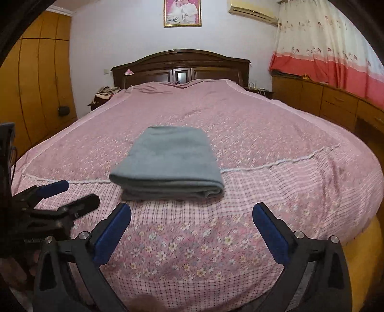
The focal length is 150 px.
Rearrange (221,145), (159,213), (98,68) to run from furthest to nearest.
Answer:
(98,68), (221,145), (159,213)

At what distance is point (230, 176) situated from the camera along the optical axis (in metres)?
0.29

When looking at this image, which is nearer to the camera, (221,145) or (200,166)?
(200,166)

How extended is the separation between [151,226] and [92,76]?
2.78 metres

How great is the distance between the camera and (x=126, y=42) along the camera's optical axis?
63.93 inches

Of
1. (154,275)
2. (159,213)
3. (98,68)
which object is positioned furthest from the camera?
(98,68)

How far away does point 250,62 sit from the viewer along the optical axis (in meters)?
1.85

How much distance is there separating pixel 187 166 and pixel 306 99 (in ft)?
6.07

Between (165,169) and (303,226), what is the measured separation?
0.27 metres

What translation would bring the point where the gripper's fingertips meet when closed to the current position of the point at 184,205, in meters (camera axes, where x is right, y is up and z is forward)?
(-0.012, -0.041, 0.113)

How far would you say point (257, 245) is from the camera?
172mm

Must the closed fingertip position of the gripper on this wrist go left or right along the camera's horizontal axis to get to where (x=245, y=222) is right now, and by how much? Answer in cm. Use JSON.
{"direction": "right", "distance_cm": 8.4}

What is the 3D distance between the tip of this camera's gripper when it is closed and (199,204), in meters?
0.12

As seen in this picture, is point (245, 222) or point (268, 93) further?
point (268, 93)

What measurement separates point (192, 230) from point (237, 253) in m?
0.08

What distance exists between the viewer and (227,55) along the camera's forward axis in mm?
1826

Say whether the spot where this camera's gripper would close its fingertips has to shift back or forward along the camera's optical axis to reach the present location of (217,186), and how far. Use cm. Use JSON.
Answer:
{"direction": "forward", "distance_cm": 11.1}

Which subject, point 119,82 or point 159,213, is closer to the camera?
point 159,213

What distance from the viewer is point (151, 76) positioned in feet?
6.55

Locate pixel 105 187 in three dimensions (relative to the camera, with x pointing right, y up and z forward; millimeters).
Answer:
(-186, -60, 275)

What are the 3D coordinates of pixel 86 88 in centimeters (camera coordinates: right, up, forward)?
(-187.6, 128.1, 189.2)

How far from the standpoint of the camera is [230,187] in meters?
0.27

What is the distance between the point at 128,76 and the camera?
6.399 feet

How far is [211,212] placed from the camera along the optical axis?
230mm

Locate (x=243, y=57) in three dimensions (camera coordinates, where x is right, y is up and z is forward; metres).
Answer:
(0.821, 1.631, 1.813)

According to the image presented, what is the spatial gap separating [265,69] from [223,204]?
8.376 feet

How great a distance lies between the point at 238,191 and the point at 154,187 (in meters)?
0.15
